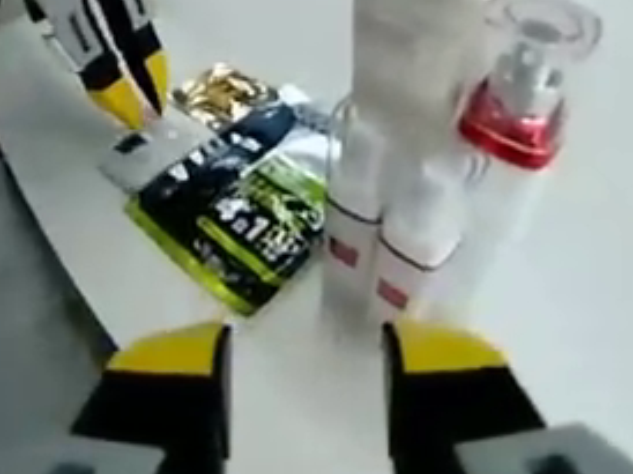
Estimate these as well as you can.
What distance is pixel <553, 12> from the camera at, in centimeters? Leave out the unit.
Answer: 13.1
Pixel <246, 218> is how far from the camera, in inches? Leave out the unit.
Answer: 11.2
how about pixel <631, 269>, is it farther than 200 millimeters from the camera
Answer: yes
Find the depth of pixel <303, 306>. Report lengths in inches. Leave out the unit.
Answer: 10.0
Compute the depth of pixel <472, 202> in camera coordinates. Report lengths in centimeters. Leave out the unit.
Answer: 17.1
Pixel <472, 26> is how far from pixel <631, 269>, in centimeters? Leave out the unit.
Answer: 20.8
